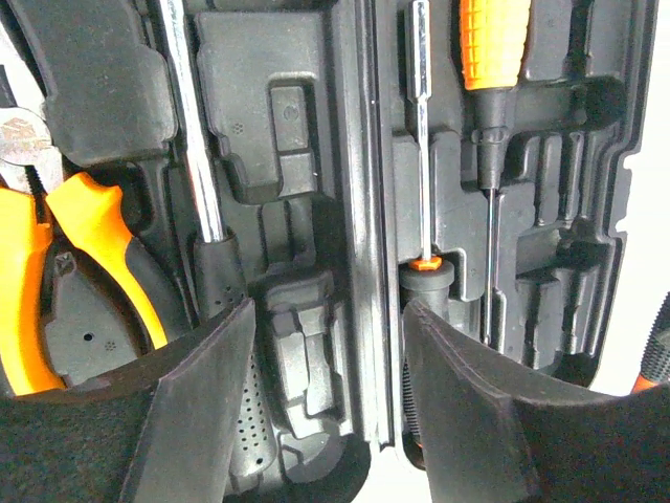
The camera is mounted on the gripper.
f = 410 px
Quick one: depth of the point at (210, 84) (cm)? Approx. 12.4 centimetres
Checking: how far is the point at (414, 125) from my camera right now (cm)? Approx. 16.1 centimetres
What is the distance between the camera and the point at (176, 105) (cm)? Approx. 12.5 centimetres
I'm checking: the point at (143, 413) further than 10 centimetres from the camera? No
Camera-to-point at (314, 196) range (cm)? Approx. 15.4 centimetres
